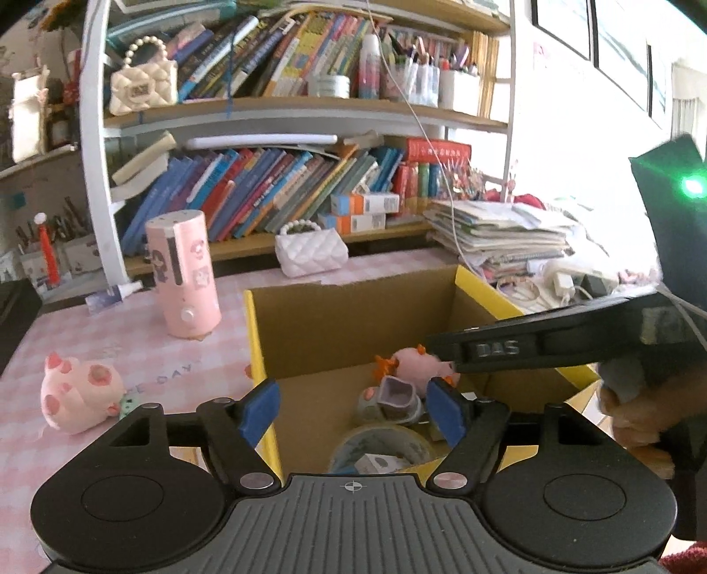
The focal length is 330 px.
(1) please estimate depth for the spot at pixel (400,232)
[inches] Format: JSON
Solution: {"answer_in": 29.7}
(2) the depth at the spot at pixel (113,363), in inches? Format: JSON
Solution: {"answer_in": 14.3}
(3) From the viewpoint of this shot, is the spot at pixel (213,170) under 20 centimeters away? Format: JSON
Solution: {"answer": false}
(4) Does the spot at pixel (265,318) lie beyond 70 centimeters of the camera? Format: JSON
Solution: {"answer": false}
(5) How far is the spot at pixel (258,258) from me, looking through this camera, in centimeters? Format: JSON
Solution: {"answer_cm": 66.0}
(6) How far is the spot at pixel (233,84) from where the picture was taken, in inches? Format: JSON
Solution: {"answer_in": 20.1}
